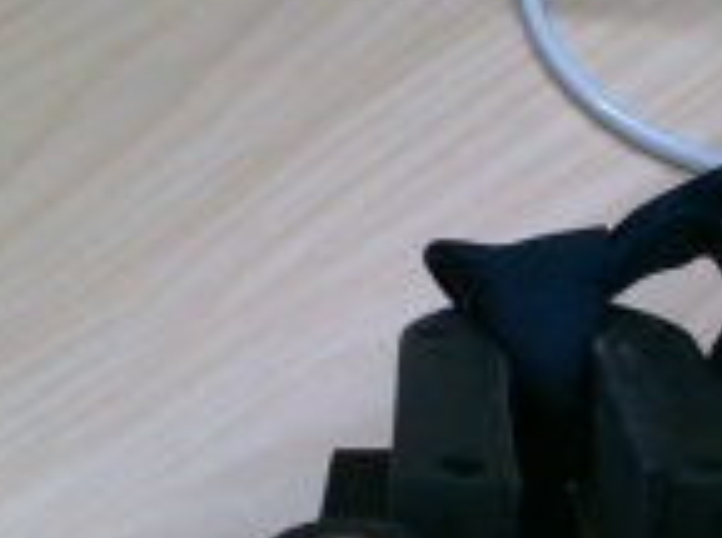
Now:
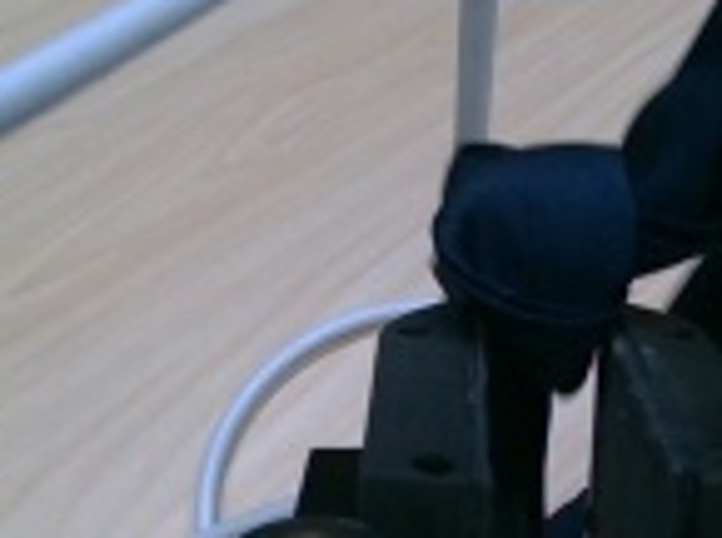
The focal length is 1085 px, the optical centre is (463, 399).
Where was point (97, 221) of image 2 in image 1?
out of view
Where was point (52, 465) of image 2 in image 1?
out of view
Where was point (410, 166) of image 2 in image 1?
out of view
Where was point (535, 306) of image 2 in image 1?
moved
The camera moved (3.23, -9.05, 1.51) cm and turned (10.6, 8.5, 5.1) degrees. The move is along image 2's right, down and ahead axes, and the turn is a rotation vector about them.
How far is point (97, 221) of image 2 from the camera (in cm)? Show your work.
Same point in image 1: out of view, so can't triangulate
Depth ≈ 34.3 cm
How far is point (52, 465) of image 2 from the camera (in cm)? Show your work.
Same point in image 1: out of view, so can't triangulate
Depth ≈ 29.3 cm
